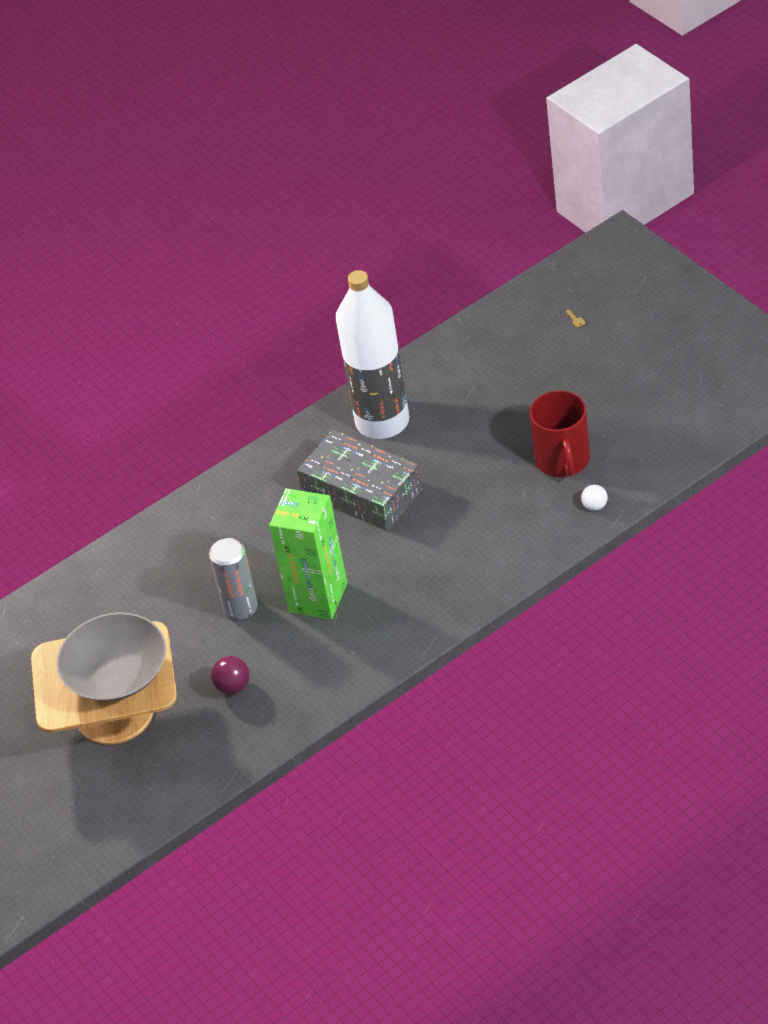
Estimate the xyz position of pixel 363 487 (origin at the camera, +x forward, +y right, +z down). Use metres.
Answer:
(4.006, -0.032, -0.038)

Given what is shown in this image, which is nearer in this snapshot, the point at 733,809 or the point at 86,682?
the point at 86,682

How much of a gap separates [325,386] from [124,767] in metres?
1.777

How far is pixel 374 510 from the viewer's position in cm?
399.9

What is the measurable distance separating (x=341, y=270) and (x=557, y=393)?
1.689m

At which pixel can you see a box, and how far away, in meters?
(361, 479), 4.018 meters

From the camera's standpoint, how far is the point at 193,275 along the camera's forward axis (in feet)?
18.684

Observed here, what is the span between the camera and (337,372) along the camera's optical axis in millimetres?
5439

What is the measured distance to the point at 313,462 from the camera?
13.303ft

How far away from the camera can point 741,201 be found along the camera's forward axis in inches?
222.17

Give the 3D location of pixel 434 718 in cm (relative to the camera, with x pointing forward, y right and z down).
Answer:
(480.0, 9.3, 38.1)

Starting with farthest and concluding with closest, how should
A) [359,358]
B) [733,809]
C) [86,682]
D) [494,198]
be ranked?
[494,198] > [733,809] > [359,358] > [86,682]

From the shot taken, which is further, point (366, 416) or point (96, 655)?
point (366, 416)

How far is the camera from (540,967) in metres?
4.418

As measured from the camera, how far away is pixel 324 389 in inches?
212.98

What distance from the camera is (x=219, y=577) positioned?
3.866 metres

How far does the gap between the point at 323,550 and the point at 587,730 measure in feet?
3.546

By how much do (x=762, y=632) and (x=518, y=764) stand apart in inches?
21.00

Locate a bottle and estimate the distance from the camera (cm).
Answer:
(372, 360), 402.5 cm
